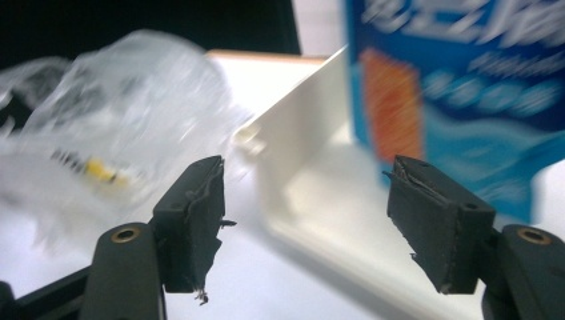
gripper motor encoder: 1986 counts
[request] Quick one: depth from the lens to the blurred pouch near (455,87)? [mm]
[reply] 180 millimetres
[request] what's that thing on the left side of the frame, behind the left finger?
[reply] It's a crumpled clear plastic bag.
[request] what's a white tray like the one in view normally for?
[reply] It's normally used to hold or carry items and keep them together.
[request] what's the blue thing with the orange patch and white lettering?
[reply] A blue printed package
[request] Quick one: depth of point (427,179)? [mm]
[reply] 81 millimetres
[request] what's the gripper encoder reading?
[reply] 1986 counts
